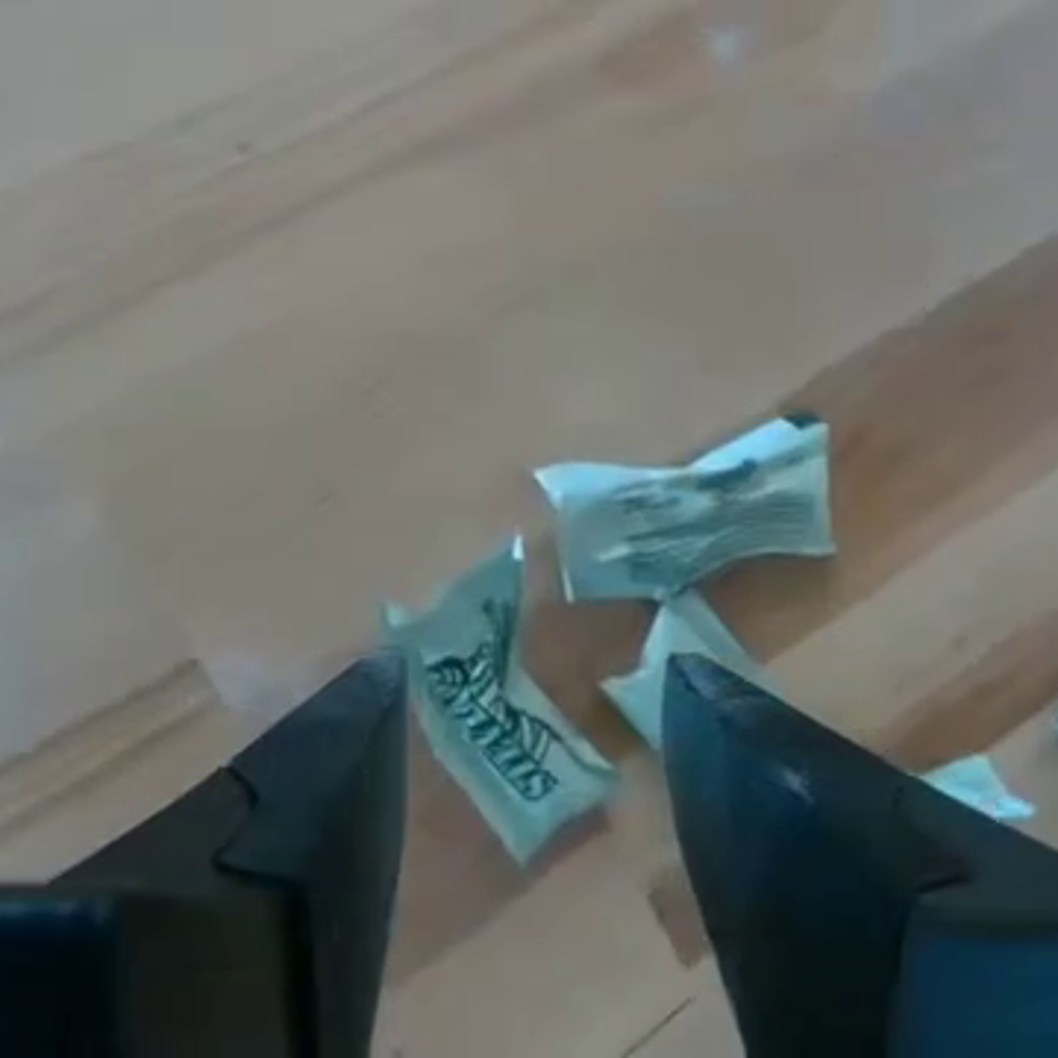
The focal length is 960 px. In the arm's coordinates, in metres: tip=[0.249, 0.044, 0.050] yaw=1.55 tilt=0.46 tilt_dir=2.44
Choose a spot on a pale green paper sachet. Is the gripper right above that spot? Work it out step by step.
Pale green paper sachet: pixel (518, 753)
Going straight down, the gripper lands at: (421, 651)
Gap right in the image: about 0.016 m
Gap up in the image: about -0.018 m
Image right, in the arm's axes = (cos(yaw), sin(yaw)) = (cos(1.55), sin(1.55)) = (0.021, 1.000)
Image up, in the arm's axes = (-sin(yaw), cos(yaw)) = (-1.000, 0.021)
Move = gap right * image right + gap up * image up = 0.016 * (0.021, 1.000) + (-0.018) * (-1.000, 0.021) = (0.018, 0.016) m
New position = tip + move = (0.249, 0.044) + (0.018, 0.016) = (0.267, 0.060) m
Length of the move = sqrt(0.018^2 + 0.016^2) = 0.024 m
Lined up (within 0.02 m)? 0.024 >= 0.02, so no
